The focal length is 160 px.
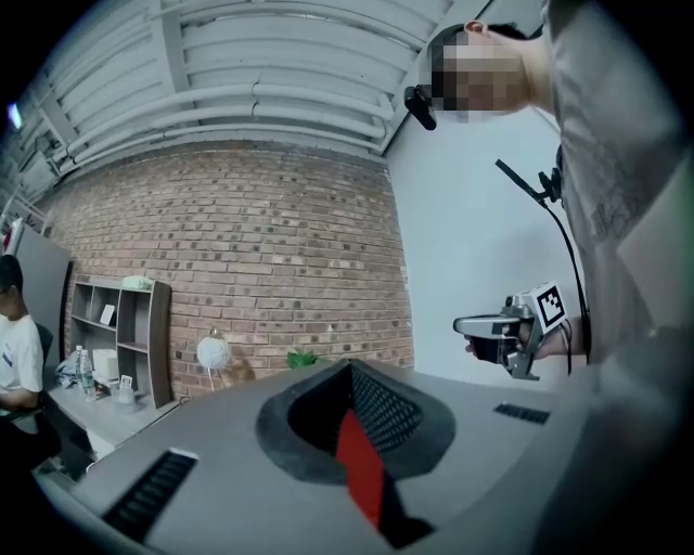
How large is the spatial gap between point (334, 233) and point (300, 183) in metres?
0.452

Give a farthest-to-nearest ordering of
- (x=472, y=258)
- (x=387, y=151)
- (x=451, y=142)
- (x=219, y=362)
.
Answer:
(x=387, y=151) → (x=451, y=142) → (x=472, y=258) → (x=219, y=362)

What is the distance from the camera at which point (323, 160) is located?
1.153 meters

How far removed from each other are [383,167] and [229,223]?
137.1 centimetres

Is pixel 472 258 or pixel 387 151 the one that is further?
pixel 387 151

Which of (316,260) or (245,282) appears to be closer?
(245,282)

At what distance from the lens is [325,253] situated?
95.3cm

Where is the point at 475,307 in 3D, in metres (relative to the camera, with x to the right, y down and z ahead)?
(0.605, 0.141, 0.661)

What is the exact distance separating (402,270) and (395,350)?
0.535 metres

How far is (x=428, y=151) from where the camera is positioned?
3.049ft

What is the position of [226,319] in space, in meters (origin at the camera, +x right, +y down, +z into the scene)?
(-0.609, 0.207, 0.694)

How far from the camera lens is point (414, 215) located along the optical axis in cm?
107.5

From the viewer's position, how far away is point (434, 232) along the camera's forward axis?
3.014ft

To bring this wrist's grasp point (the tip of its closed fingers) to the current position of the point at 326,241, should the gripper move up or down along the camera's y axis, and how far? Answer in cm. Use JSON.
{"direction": "up", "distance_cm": 27.6}

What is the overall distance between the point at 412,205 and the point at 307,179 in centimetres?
78.3

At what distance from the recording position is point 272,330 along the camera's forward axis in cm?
75.7

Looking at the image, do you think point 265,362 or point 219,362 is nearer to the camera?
point 219,362

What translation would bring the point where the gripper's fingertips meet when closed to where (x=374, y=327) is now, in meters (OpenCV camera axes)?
(0.146, 0.242, 0.822)

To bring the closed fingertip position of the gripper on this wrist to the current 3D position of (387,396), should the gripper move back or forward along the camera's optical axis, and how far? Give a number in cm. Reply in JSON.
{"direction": "back", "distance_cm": 4.2}

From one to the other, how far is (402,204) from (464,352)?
43.09 inches

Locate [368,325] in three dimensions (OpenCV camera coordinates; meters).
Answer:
(0.115, 0.279, 0.924)

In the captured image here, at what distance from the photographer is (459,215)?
2.495 feet

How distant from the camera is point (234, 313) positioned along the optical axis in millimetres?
716

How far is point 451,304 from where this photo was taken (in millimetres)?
786

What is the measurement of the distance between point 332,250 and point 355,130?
96.8cm

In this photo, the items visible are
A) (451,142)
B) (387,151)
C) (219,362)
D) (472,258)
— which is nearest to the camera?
(219,362)

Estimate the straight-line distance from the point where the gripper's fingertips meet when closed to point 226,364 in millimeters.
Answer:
693
